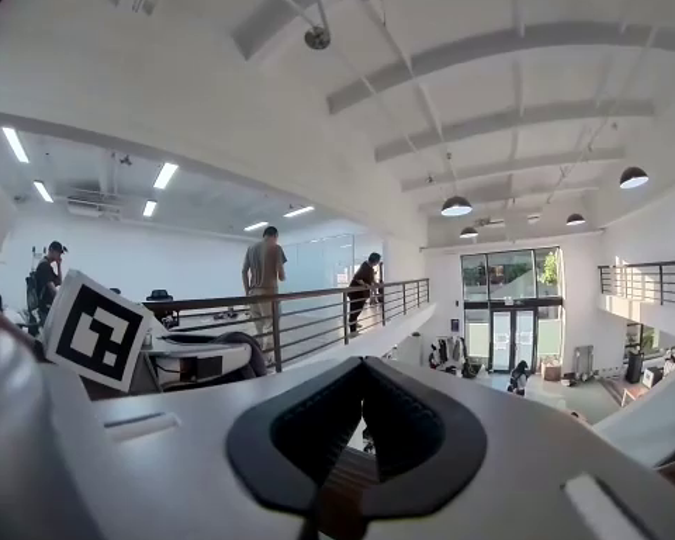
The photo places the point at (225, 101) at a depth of 1.56 metres.
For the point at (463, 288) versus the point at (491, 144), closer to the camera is the point at (491, 144).
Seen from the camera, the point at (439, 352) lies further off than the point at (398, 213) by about 1.40 metres.
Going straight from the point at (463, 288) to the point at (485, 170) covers 3.88 metres.
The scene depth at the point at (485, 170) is 3.51 metres.
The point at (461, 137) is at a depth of 2.68 metres.
